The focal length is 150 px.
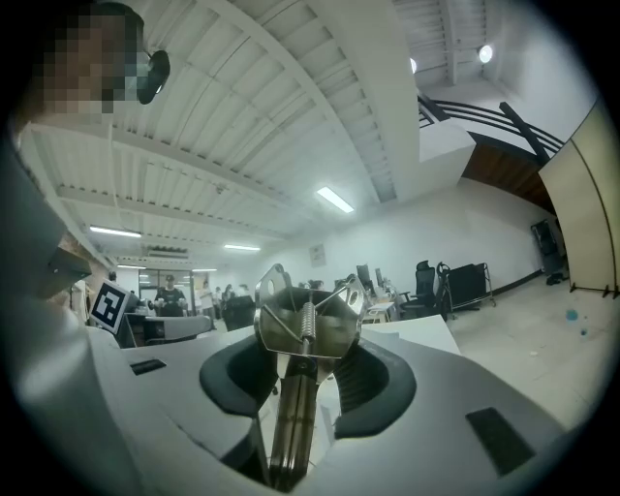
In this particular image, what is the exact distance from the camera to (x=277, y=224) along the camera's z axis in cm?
443.3

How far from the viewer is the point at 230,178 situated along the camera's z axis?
205.8 centimetres

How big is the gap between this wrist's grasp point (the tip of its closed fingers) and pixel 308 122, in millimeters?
2259

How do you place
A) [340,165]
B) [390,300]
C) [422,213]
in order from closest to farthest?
[390,300]
[340,165]
[422,213]

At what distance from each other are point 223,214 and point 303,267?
109.88 inches

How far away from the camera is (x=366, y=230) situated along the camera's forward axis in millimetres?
3870

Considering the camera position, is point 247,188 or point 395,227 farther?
point 395,227

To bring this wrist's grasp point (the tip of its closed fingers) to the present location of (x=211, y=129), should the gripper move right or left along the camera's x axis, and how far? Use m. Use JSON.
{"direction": "left", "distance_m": 1.213}

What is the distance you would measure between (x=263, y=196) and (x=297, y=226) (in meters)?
2.261

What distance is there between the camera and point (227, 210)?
317.4cm

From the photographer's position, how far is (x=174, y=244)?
4092 mm

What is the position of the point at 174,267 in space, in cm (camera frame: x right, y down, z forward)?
(-511.9, 63.9, 445.4)

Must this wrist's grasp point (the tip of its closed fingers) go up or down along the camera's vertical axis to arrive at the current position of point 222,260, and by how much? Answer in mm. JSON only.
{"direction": "down", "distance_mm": 293}

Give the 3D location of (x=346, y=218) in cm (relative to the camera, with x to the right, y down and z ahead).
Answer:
(111.5, -97.0, 421.6)

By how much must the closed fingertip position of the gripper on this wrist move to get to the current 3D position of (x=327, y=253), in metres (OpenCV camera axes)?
(0.577, 0.013, 4.209)

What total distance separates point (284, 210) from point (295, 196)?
657 mm

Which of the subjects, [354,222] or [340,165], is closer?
[340,165]

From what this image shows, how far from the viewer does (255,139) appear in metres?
1.670

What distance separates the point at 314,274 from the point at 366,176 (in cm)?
300.7

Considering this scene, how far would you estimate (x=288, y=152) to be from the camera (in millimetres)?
2005

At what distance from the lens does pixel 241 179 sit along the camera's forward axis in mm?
2236

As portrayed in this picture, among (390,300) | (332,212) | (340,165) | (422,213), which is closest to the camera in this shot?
(390,300)

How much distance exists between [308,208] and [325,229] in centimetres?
93.6

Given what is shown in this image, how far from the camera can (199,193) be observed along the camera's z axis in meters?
2.355

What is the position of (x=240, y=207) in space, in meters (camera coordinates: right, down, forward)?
(-1.600, -1.022, 3.204)

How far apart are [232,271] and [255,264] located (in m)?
0.959

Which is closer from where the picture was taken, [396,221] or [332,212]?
[396,221]
